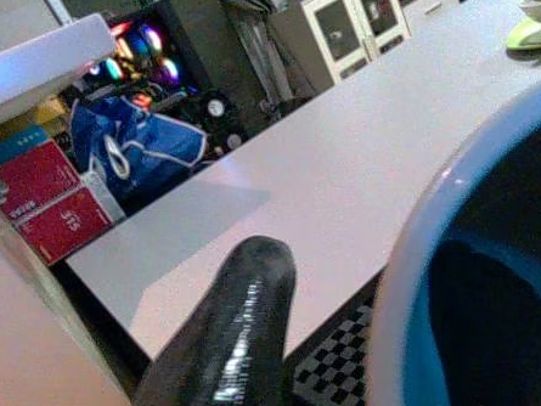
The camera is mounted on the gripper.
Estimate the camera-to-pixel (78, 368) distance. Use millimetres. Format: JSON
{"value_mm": 468}
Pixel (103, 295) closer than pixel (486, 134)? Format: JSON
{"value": false}
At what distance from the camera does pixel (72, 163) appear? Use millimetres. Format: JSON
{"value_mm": 1039}
